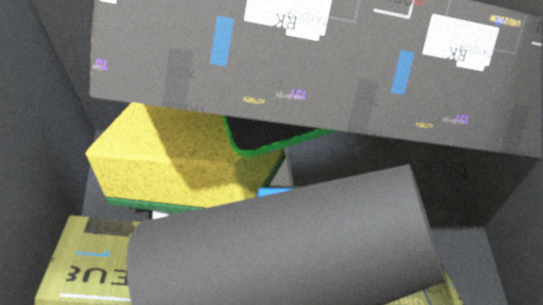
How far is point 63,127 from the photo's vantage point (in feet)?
1.695

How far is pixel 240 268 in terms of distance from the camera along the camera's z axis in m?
0.242

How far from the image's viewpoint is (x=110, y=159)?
397mm

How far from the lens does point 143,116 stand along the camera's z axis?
42.1 cm

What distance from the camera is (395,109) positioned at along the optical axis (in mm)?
294

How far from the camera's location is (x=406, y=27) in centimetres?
28.4

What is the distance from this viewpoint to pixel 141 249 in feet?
0.837
